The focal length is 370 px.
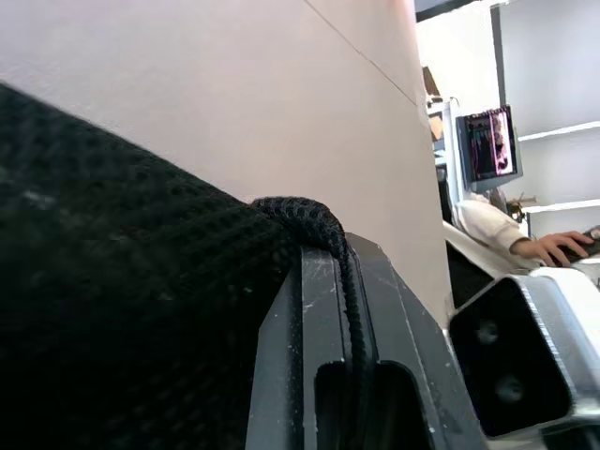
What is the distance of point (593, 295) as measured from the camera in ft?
0.319

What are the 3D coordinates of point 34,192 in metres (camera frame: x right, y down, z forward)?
(-0.049, -0.006, 0.067)

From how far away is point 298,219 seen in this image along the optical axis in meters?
0.084

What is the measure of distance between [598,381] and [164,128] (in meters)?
0.152

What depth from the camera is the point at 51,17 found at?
0.341 ft

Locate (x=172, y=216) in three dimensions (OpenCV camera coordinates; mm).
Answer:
(-25, -2, 73)

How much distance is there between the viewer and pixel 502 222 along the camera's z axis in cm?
96.4

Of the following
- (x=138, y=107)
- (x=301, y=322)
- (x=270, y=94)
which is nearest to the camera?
(x=301, y=322)

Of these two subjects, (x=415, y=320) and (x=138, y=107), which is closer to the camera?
(x=415, y=320)

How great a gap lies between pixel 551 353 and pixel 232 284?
0.272ft

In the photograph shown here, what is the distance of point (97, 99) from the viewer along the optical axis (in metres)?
0.116

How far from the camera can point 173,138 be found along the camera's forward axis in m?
0.142

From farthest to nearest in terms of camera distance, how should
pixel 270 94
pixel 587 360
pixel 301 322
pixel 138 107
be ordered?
1. pixel 270 94
2. pixel 138 107
3. pixel 587 360
4. pixel 301 322

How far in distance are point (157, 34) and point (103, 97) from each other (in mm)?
38

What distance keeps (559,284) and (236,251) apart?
9.1cm

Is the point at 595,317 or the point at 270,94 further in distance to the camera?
the point at 270,94

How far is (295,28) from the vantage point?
24.1 centimetres

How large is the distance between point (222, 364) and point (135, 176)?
42mm

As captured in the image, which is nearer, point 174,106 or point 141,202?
point 141,202

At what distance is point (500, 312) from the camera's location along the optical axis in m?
0.115

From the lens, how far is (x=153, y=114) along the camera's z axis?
5.27 inches

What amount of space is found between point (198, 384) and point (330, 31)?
294mm

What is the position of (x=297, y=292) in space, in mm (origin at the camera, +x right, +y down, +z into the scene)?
(-1, 12, 68)
